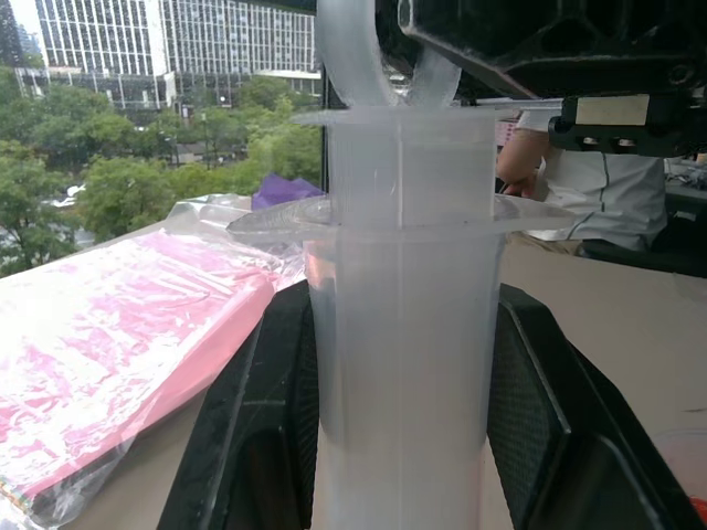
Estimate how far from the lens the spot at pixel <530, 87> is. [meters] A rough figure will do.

0.07

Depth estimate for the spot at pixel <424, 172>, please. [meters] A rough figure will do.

0.07

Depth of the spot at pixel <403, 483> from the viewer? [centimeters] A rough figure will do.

8

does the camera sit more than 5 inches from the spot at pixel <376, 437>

nope

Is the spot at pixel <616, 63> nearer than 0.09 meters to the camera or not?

yep

